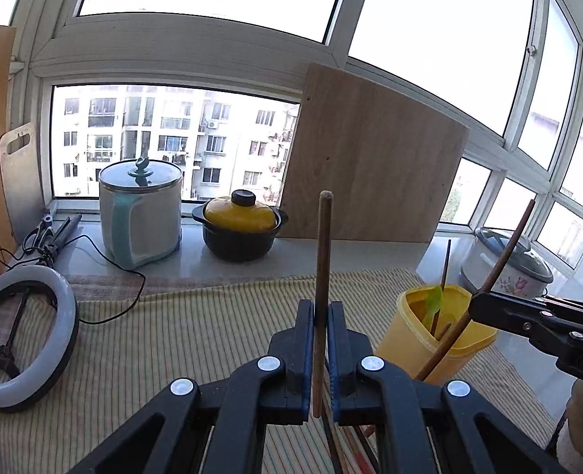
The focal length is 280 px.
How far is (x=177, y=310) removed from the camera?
0.39 metres

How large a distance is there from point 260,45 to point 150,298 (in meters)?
0.52

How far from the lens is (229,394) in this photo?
0.07 meters

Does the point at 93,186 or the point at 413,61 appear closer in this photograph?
the point at 93,186

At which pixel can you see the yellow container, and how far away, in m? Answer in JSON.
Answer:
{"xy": [407, 342], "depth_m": 0.285}

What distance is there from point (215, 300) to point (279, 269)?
163 mm

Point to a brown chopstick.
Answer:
(324,259)

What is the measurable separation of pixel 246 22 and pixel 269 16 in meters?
0.05

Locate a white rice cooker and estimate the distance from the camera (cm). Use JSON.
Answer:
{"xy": [512, 266], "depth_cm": 49.6}

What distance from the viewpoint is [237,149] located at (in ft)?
2.13

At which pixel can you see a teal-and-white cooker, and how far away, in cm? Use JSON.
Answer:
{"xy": [140, 219], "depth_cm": 40.5}

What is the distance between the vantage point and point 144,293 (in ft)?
1.32

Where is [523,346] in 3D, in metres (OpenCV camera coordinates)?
(0.545, 0.266, 0.454)

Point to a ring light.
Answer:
(13, 337)

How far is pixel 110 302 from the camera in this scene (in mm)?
350

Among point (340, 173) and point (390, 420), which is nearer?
point (390, 420)

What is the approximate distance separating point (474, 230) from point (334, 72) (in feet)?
3.20

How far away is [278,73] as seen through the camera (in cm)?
51.5

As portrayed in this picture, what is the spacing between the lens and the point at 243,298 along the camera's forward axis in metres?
0.45

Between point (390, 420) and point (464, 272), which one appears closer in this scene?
point (390, 420)

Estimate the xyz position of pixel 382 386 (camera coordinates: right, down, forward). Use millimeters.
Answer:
(24, 42, 66)

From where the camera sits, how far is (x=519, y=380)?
355mm

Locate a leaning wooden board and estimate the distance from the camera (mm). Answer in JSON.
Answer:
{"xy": [371, 155], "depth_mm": 643}
